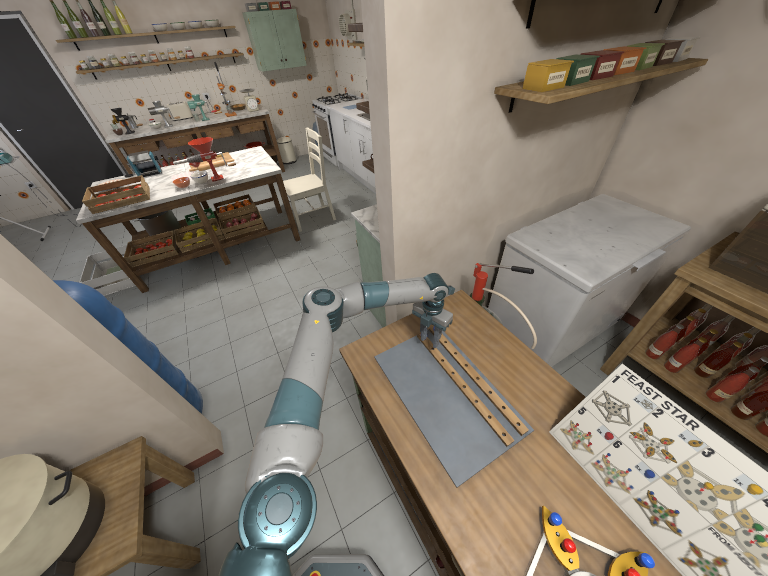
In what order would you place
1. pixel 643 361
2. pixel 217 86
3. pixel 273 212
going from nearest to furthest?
pixel 643 361
pixel 273 212
pixel 217 86

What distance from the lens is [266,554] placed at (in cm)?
38.2

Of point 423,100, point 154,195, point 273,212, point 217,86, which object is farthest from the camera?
point 217,86

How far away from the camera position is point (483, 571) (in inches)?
27.10

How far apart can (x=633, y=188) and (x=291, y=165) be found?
4.70m

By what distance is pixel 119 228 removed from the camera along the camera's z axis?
3.75 meters

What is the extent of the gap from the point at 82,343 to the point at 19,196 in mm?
5015

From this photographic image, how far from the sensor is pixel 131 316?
8.473 feet

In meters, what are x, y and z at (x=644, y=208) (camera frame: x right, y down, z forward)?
(1.657, -0.506, 1.865)

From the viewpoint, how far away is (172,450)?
1.48 metres

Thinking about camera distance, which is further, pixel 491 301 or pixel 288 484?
pixel 491 301

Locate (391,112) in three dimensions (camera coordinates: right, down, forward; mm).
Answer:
(27, -623, 1040)

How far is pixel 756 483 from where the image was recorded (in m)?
0.59

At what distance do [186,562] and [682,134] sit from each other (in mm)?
3246

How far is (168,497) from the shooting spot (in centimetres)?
157.2

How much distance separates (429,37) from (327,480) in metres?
2.02

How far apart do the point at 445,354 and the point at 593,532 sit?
59.7 cm

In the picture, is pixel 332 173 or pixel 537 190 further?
pixel 332 173

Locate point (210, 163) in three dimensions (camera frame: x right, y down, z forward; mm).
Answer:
(-1523, -1093, 2573)

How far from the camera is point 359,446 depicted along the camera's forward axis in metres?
1.70

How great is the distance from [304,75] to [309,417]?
5621mm

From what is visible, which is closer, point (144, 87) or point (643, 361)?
point (643, 361)

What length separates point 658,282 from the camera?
6.404ft
